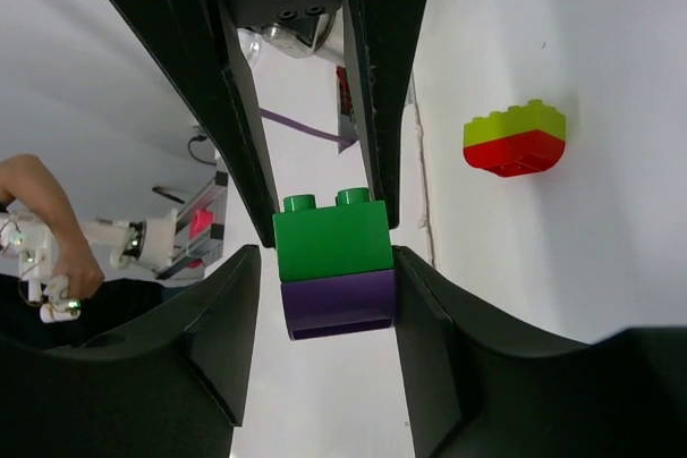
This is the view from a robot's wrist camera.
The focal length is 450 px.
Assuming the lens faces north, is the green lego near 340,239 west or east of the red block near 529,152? west
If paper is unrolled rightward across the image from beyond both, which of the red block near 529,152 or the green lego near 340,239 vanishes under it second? the red block
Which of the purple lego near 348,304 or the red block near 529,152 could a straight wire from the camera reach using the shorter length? the purple lego
